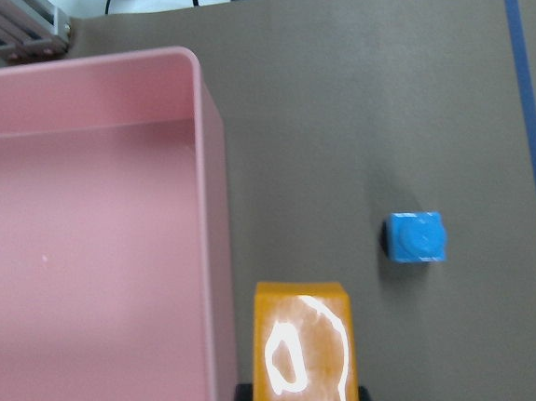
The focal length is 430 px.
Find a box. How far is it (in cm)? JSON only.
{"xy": [200, 188], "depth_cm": 24.2}
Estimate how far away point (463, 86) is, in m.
0.335
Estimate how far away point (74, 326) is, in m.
0.341
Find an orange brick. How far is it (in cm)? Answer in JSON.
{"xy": [302, 340], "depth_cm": 13.2}
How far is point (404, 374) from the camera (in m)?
0.305
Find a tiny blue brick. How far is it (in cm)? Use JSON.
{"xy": [416, 236], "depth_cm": 26.5}
